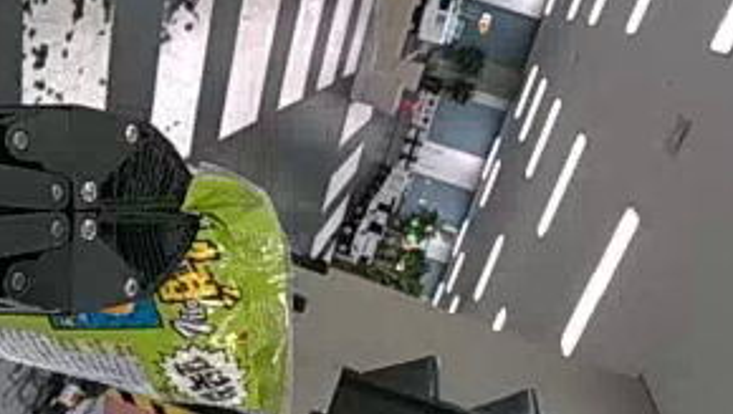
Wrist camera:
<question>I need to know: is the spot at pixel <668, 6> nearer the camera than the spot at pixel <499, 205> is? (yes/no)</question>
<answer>yes</answer>
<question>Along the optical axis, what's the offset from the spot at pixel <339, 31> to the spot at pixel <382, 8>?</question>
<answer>1.34 m</answer>
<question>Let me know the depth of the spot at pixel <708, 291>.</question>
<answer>2.65 m</answer>
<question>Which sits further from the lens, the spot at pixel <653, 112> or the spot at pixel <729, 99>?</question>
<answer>the spot at pixel <653, 112></answer>
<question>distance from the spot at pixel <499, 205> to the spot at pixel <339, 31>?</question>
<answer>6.17 m</answer>
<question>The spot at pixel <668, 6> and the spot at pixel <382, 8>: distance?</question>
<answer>2.97 m</answer>
